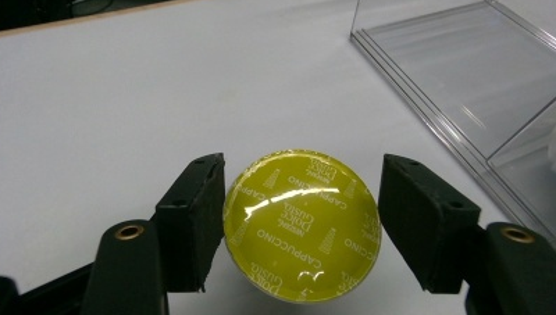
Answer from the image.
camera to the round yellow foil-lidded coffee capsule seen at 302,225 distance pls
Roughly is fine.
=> 9 cm.
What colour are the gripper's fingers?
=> Black
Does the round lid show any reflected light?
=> Yes, bright glare is reflected on its shiny surface.
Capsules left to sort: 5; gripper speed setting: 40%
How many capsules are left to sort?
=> 5 capsules
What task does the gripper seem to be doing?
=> It seems to be grasping or holding a coffee capsule above the table.
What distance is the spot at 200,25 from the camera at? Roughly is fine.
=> 25 cm.
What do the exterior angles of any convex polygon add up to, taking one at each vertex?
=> They add up to 360 degrees.
